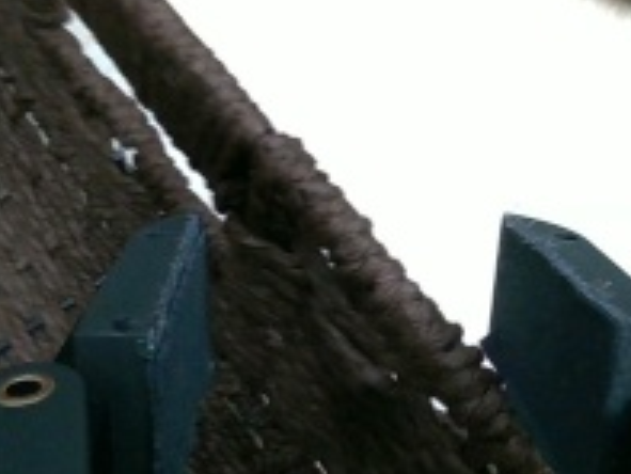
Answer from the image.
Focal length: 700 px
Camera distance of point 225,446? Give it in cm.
20.5 cm
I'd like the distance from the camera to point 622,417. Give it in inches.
3.0 in
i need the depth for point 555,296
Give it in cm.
8.8 cm
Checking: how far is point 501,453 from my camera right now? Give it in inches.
3.7 in
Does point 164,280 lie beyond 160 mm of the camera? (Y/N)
N
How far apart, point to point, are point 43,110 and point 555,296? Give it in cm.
19.6 cm
